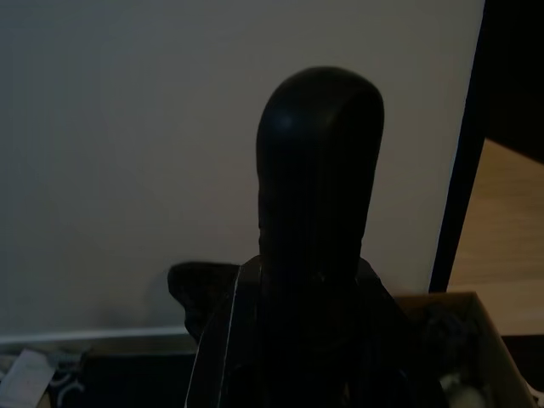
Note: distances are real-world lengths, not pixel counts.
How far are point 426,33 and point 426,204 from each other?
188 millimetres

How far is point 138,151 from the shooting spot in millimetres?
363

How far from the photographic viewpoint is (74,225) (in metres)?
0.44

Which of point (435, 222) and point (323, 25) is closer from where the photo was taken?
point (323, 25)

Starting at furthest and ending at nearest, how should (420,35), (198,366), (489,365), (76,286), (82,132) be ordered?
(76,286) > (489,365) > (82,132) > (420,35) > (198,366)

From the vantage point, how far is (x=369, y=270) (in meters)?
0.08

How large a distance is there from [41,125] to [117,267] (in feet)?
0.72

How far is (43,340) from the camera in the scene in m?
0.62

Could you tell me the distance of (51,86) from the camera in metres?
0.32

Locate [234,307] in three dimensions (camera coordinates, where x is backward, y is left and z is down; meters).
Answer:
(-0.072, 0.007, 0.022)

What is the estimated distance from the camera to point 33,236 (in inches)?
17.86

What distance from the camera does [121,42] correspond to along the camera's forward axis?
0.967ft

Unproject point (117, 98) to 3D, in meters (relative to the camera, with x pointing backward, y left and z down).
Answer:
(-0.326, 0.142, -0.098)

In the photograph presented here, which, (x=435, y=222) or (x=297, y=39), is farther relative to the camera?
(x=435, y=222)

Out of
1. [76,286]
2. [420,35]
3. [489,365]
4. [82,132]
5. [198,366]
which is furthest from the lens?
[76,286]

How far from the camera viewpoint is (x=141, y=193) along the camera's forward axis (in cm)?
40.0

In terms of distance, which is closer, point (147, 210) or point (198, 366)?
point (198, 366)

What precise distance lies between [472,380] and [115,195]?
52.2 cm

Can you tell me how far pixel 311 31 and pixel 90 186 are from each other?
0.29m

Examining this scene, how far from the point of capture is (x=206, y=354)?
0.06 metres

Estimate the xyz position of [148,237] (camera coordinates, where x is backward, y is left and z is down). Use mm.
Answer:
(-444, 153, 47)

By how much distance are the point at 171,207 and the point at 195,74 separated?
0.17 meters

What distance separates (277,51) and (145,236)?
0.927 ft
